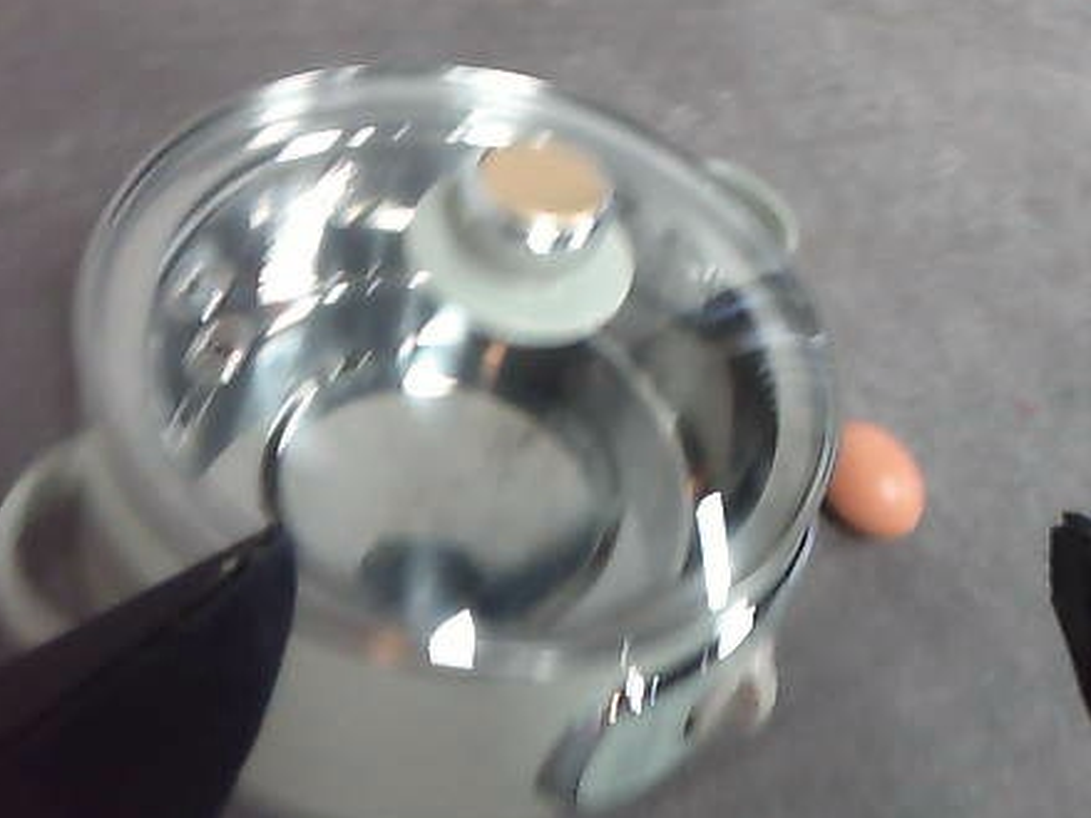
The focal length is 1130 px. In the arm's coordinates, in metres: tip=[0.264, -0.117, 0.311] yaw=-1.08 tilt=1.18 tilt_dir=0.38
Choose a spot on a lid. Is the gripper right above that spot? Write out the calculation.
Lid: pixel (620, 433)
Spot straight below the gripper: below the picture
Offset right in the picture ≈ 0.045 m
Offset up in the picture ≈ 0.238 m
Picture right, in the arm's axes = (cos(yaw), sin(yaw)) = (cos(-1.08), sin(-1.08)) = (0.471, -0.882)
Picture up, in the arm's axes = (-sin(yaw), cos(yaw)) = (0.882, 0.471)
Move = offset right * picture right + offset up * picture up = 0.045 * (0.471, -0.882) + 0.238 * (0.882, 0.471) = (0.231, 0.072) m
Target = tip + move = (0.264, -0.117) + (0.231, 0.072) = (0.495, -0.045) m
Length of the move = sqrt(0.231^2 + 0.072^2) = 0.242 m
Lined up (within 0.02 m)? 0.242 >= 0.02, so no
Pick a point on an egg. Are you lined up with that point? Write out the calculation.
Egg: pixel (881, 488)
Spot straight below the gripper: below the picture
Offset right in the picture ≈ 0.168 m
Offset up in the picture ≈ 0.240 m
Picture right, in the arm's axes = (cos(yaw), sin(yaw)) = (cos(-1.08), sin(-1.08)) = (0.471, -0.882)
Picture up, in the arm's axes = (-sin(yaw), cos(yaw)) = (0.882, 0.471)
Move = offset right * picture right + offset up * picture up = 0.168 * (0.471, -0.882) + 0.240 * (0.882, 0.471) = (0.291, -0.035) m
Target = tip + move = (0.264, -0.117) + (0.291, -0.035) = (0.555, -0.152) m
Length of the move = sqrt(0.291^2 + (-0.035)^2) = 0.293 m
Lined up (within 0.02 m)? 0.293 >= 0.02, so no
